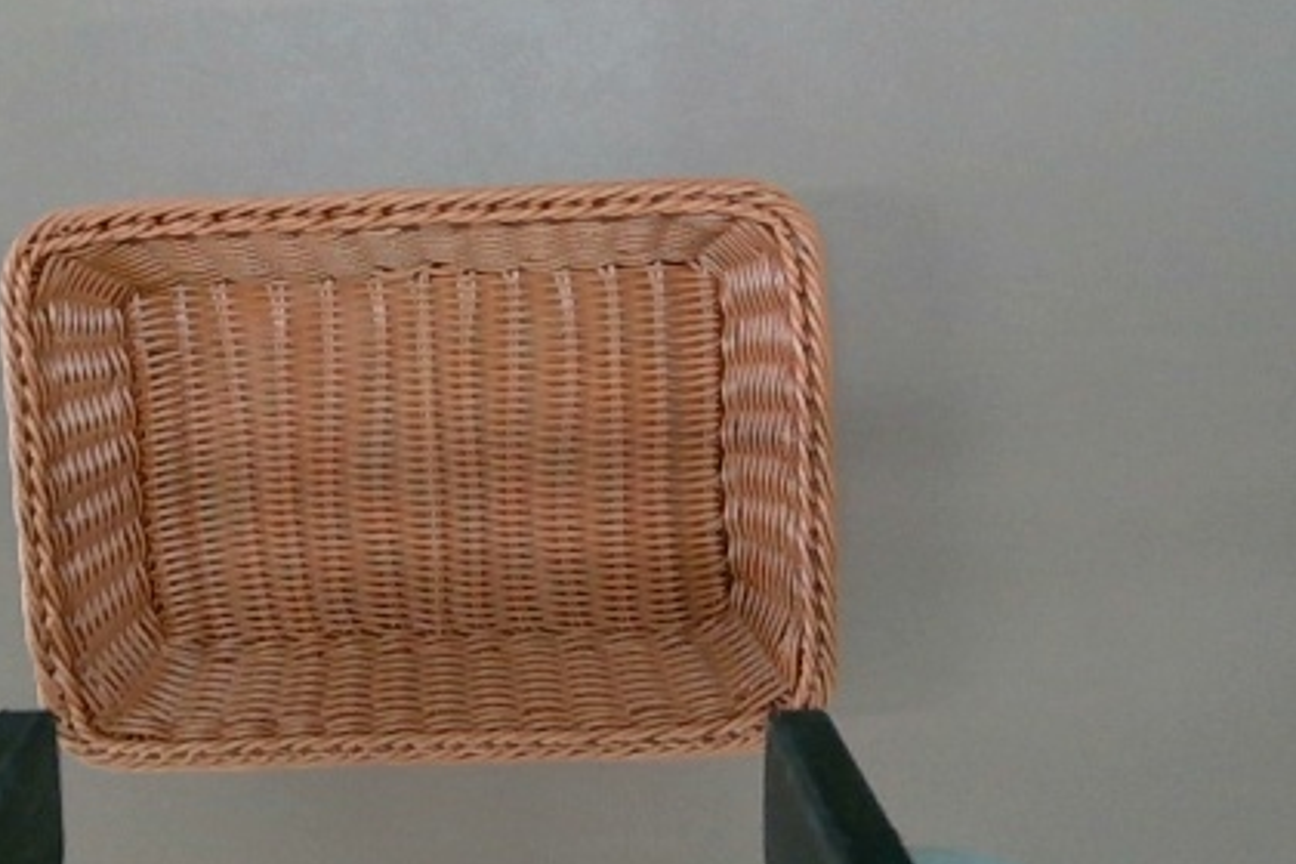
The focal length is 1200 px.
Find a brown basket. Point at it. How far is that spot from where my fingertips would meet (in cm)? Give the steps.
Where the fingertips would meet: pixel (416, 737), depth ≈ 16.4 cm
Brown basket: pixel (396, 473), depth ≈ 55.7 cm
Forward = object depth - fingertip depth = 55.7 - 16.4 = 39.3 cm
Right of the fingertips ≈ -3.4 cm
Down from the fingertips ≈ 2.5 cm
Straight-line distance = √(forward² + right² + down²) = √(39.3² + (-3.4)² + 2.5²) = 39.5 cm
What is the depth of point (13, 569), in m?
0.570
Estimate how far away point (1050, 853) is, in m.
0.568
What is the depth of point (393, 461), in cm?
55.7
